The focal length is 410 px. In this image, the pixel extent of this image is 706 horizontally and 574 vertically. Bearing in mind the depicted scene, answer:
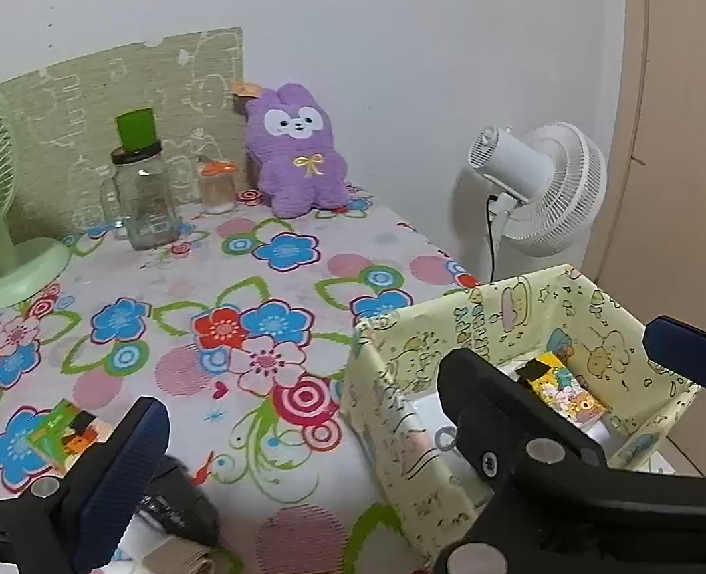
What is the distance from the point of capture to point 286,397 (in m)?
0.324

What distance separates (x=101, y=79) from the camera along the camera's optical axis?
484 millimetres

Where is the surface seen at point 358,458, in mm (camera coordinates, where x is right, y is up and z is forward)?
(6, -123, 279)

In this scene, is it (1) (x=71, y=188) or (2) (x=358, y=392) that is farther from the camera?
(1) (x=71, y=188)

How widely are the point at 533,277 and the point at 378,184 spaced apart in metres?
0.562

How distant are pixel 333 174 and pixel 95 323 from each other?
1.274 feet

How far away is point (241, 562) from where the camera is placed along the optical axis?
8.22 inches

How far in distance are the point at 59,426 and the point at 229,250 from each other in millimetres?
320

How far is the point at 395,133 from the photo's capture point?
30.18 inches

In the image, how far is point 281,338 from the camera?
382mm

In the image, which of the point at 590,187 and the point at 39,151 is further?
the point at 590,187

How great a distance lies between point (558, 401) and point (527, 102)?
0.839 meters

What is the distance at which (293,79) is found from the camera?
2.058 feet

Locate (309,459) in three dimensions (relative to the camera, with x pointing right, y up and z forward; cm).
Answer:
(-2.9, -12.4, 27.7)

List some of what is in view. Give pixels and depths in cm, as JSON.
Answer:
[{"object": "green lid", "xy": [138, 130], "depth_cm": 44.6}, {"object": "purple plush rabbit", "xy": [298, 148], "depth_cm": 57.2}, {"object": "beige cloth roll", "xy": [188, 564], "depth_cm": 16.8}, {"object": "green card", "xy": [61, 428], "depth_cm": 24.7}, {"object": "dark roll", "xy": [176, 496], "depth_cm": 21.1}, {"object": "colourful pack", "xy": [562, 391], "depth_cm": 28.3}]

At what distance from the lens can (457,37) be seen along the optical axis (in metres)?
0.706

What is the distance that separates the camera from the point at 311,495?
0.253m

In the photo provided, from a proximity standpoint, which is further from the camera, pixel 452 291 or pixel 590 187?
pixel 590 187
